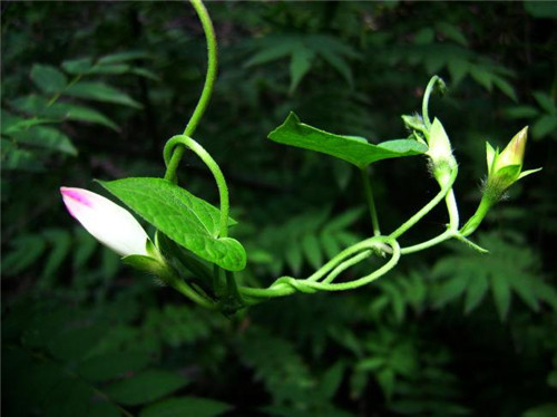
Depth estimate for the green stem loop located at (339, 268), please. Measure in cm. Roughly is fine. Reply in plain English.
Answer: 26 centimetres from the camera.
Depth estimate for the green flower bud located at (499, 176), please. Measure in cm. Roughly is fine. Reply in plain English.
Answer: 26 centimetres from the camera.
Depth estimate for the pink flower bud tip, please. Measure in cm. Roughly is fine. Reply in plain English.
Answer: 24 centimetres from the camera.
